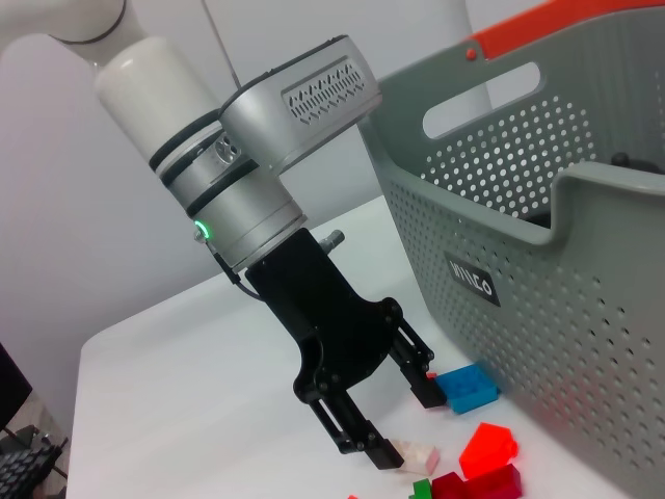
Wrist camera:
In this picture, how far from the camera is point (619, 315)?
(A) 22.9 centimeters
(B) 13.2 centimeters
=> A
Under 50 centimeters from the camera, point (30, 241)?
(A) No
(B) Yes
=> A
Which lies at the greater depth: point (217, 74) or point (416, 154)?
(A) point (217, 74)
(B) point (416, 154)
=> A
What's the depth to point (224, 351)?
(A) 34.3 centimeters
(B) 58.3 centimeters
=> B
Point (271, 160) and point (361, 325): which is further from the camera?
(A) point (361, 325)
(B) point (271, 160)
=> A
